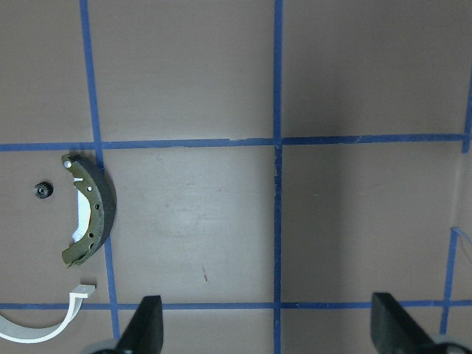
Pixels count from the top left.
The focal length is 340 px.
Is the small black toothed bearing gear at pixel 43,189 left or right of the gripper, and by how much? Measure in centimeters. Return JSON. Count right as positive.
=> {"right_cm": -27.7}
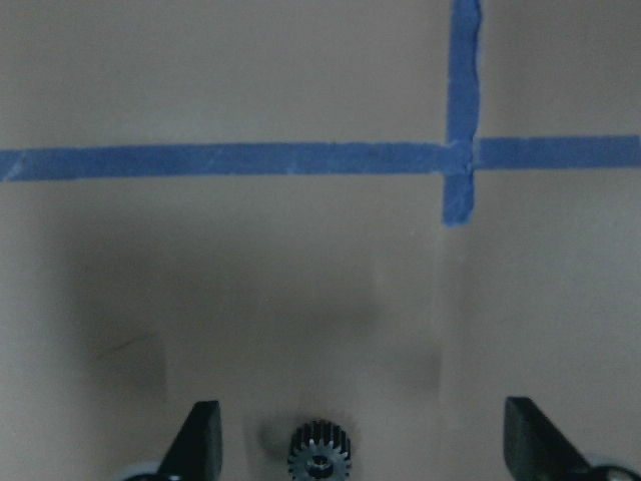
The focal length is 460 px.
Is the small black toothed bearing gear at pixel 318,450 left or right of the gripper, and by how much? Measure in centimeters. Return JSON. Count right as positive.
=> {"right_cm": -1.4}
